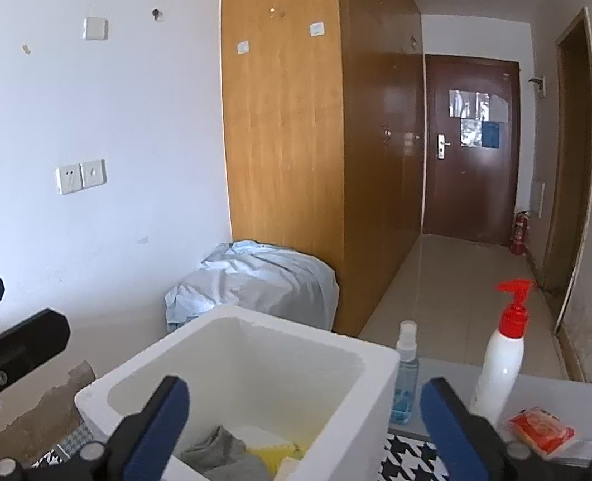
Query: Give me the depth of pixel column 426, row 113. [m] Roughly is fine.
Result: Approximately 3.33 meters.
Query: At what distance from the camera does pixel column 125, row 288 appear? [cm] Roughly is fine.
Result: Approximately 115 centimeters.
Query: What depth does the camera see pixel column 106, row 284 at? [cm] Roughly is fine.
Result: Approximately 107 centimeters.
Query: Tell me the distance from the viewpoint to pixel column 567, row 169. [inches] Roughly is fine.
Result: Approximately 75 inches.
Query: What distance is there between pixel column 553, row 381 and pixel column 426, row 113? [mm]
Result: Approximately 3503 millimeters.
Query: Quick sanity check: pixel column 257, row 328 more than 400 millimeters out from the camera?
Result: No.
